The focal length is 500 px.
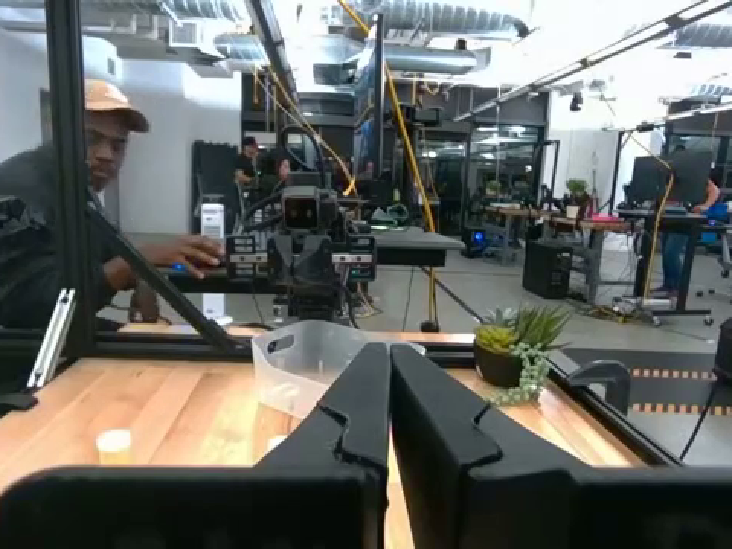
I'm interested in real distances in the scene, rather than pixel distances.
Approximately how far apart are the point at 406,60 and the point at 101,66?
3188mm

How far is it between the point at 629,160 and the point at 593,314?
1.959m

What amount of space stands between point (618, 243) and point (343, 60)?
331.7cm

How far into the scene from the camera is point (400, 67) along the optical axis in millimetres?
5025

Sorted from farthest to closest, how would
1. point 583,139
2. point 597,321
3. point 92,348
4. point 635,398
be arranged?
point 583,139 → point 597,321 → point 635,398 → point 92,348

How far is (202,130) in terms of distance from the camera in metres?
5.377

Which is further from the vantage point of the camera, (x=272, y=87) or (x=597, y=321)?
(x=272, y=87)

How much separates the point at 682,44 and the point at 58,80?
5.011 m

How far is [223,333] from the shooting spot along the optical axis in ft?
2.494

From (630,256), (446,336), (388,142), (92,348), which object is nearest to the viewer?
(92,348)

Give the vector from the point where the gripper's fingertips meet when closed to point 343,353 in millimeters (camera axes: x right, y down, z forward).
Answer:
(-39, 95, 609)

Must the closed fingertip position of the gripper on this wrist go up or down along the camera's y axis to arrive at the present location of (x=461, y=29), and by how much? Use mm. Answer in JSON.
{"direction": "up", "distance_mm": 2165}

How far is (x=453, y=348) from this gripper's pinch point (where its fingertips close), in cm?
73.9

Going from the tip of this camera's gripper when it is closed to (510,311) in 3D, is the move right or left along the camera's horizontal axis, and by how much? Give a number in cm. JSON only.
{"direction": "right", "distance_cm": 21.7}

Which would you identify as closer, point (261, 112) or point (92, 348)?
point (92, 348)

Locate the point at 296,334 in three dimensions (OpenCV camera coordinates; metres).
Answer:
(-0.100, 0.087, 0.706)

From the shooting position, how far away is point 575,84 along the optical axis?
17.218ft

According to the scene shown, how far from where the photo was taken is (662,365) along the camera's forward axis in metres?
3.262

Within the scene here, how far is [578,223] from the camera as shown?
491.0 cm

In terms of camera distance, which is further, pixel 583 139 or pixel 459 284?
pixel 583 139

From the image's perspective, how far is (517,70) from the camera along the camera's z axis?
5.202 m

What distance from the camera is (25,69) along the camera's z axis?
4.881 m

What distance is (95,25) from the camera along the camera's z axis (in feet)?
14.661

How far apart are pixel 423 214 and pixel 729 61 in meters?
5.210

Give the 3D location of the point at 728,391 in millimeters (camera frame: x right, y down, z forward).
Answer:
(2093, 675, 2910)

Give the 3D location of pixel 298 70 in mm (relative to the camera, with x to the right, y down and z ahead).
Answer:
(-699, -2088, 5036)

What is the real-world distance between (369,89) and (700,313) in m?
4.213
